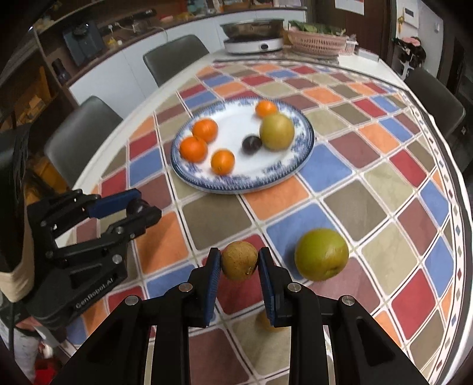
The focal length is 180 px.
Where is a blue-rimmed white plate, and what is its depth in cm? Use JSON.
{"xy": [262, 170], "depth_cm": 22.0}
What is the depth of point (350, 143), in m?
0.230
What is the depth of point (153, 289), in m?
0.175
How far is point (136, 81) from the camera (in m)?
0.782
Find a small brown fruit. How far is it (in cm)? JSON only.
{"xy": [240, 254], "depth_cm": 10.9}
